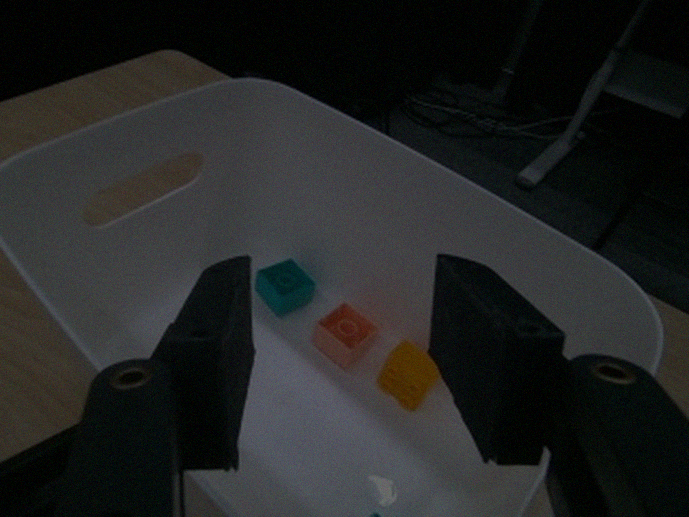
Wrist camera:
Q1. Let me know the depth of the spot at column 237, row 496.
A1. It's about 25.2cm away.

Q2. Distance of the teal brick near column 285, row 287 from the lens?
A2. Approximately 32.7cm.

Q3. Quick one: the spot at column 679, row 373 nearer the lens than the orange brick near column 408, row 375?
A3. No.

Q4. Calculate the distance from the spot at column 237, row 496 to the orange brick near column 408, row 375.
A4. Roughly 12.0cm.

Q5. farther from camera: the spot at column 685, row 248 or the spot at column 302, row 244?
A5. It's the spot at column 685, row 248.

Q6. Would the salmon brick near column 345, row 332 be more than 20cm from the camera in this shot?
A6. Yes.

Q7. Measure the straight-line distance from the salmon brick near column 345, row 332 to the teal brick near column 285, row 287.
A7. My estimate is 5.3cm.

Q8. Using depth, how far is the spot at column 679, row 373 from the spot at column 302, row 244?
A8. Around 30.0cm, point to point.

